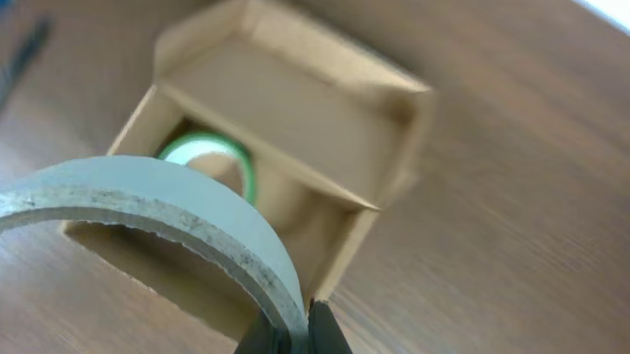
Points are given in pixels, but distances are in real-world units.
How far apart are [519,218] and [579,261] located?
71 mm

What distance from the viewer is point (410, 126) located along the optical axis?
364mm

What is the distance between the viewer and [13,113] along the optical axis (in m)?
0.37

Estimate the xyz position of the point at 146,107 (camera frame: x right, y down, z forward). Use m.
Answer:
(-0.127, -0.052, 0.281)

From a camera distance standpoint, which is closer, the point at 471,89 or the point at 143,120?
the point at 143,120

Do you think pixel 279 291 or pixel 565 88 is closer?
pixel 279 291

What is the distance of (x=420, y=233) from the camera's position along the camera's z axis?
1.238ft

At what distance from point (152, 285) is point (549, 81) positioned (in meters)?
0.42

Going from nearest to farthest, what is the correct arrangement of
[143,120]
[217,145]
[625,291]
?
[143,120] < [217,145] < [625,291]

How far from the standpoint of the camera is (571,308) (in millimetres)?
378

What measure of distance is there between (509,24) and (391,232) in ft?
0.81

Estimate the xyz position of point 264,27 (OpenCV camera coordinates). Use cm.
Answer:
(-5.1, -15.0, 38.1)

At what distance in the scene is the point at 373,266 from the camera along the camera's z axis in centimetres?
37.2

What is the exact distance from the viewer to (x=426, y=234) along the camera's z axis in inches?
14.86

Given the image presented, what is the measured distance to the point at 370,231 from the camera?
37.5 centimetres

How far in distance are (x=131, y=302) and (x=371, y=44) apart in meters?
0.35

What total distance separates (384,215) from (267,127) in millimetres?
150

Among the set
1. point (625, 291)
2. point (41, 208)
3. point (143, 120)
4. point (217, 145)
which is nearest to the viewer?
point (41, 208)

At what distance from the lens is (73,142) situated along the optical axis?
36.9 centimetres

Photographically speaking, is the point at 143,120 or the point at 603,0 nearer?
the point at 143,120

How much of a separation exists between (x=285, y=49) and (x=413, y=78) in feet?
0.44

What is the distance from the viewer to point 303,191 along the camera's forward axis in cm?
37.5

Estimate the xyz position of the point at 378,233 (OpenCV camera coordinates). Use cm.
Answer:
(6.1, 5.5, 37.5)
